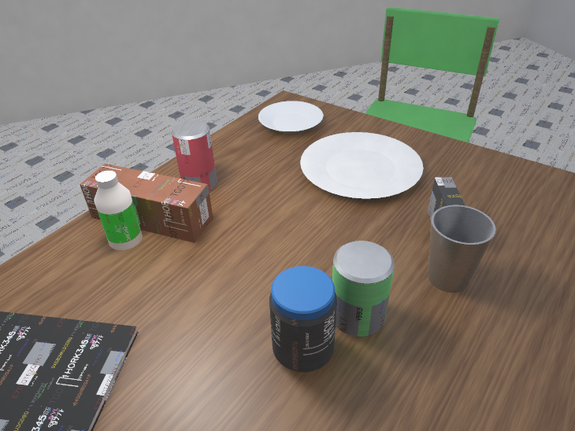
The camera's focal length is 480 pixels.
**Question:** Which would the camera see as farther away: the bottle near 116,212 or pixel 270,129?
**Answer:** pixel 270,129

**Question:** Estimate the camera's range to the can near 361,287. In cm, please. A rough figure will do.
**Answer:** 57

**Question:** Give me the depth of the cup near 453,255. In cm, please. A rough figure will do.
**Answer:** 63

